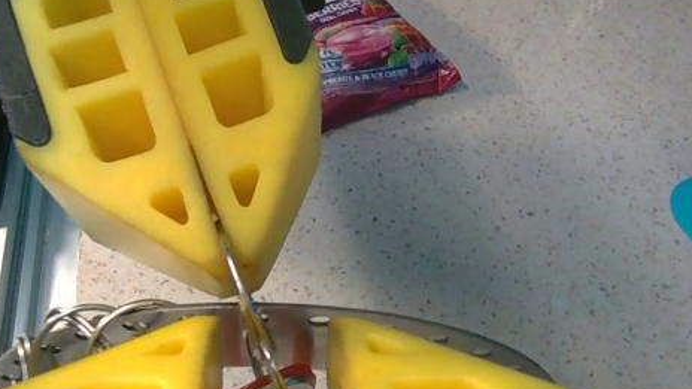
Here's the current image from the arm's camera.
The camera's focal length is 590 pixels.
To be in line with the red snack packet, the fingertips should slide 3.3in right.
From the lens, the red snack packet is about 17.8in away.
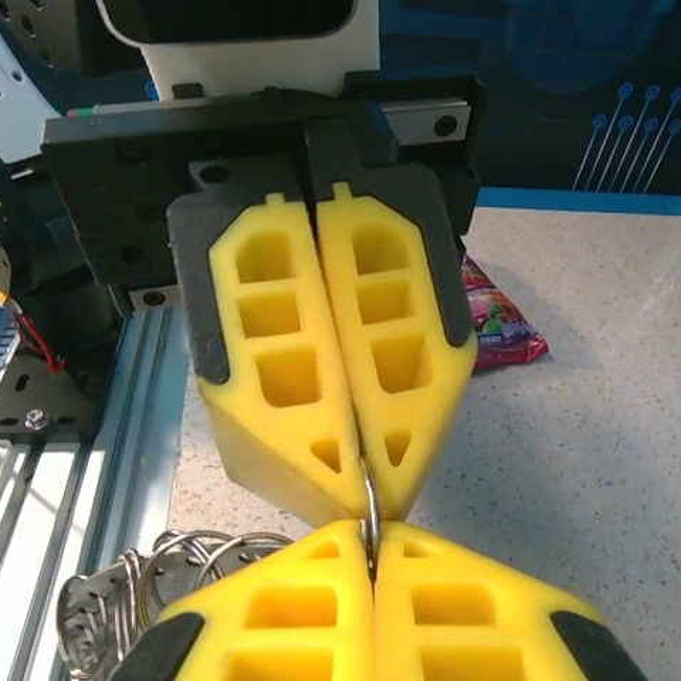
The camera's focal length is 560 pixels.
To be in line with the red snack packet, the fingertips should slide 4.5in right.
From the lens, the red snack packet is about 18.2in away.
